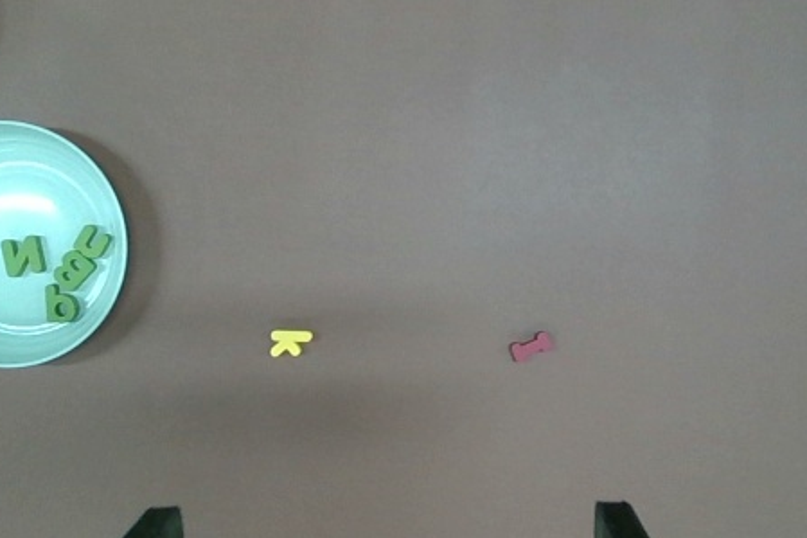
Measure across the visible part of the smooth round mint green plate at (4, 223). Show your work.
Real span ≈ 19.7 cm
Edges: (4, 121), (4, 366)
Span in the image = 366 − 121 = 245 px
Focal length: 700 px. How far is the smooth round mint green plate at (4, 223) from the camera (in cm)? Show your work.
Depth = focal length × real span ÷ span in the image = 700 × 19.7 ÷ 245 = 56.3 cm
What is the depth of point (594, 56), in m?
0.568
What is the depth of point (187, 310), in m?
0.579
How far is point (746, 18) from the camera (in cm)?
56.5
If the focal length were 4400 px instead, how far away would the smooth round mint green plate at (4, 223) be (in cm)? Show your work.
Depth = focal length × real span ÷ span in the image = 4400 × 19.7 ÷ 245 = 353.8 cm
